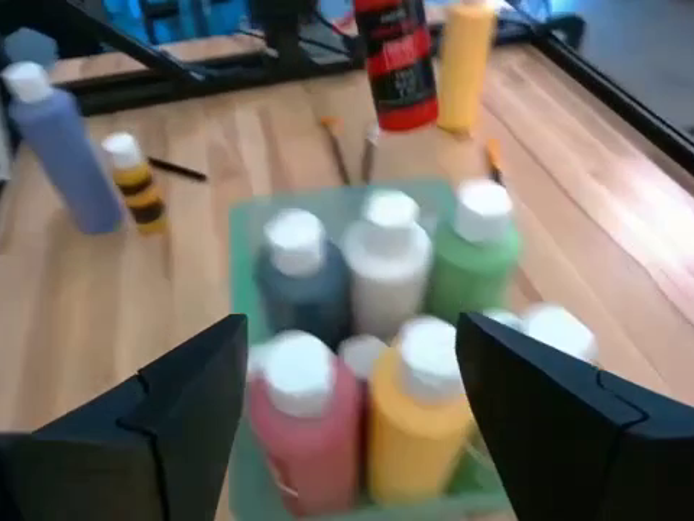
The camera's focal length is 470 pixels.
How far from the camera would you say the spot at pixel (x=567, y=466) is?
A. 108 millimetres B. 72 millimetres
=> B.
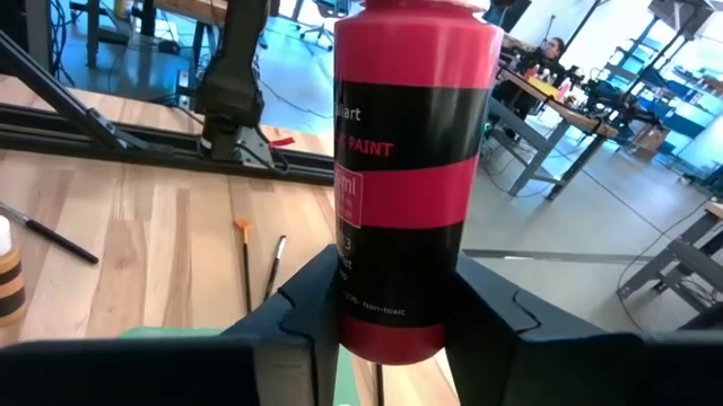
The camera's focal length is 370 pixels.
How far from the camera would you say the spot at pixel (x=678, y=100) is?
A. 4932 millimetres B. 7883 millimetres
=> A.
